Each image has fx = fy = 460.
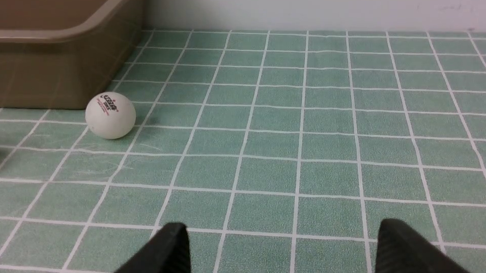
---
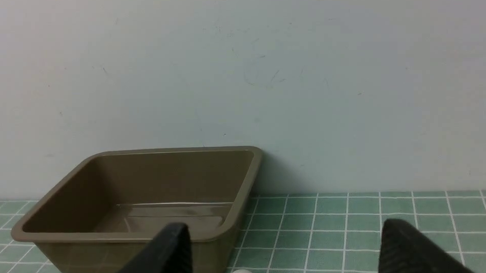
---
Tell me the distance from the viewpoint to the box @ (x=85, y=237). approx. 57.6 cm
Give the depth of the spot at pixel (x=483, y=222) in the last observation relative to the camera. approx. 60.6 cm
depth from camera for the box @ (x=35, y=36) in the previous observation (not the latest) approx. 37.0 cm
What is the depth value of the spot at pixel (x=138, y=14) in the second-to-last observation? approx. 52.4 cm
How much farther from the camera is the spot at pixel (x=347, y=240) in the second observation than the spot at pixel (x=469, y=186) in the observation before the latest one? 28.2 cm
